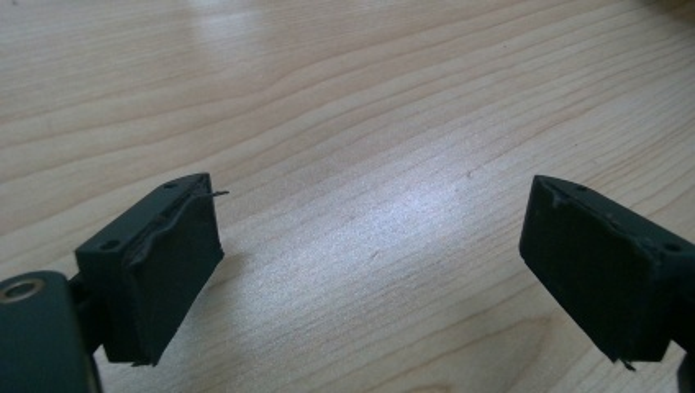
**Question:** Guess how far the spot at (336, 90) is from the lens.
**Answer:** 15 centimeters

**Question:** dist the spot at (674, 33) to the spot at (607, 185)?
**Answer:** 13 centimeters

**Question:** I need to know which is nearer the camera, the spot at (674, 33) or the spot at (297, 41).
**Answer:** The spot at (297, 41)

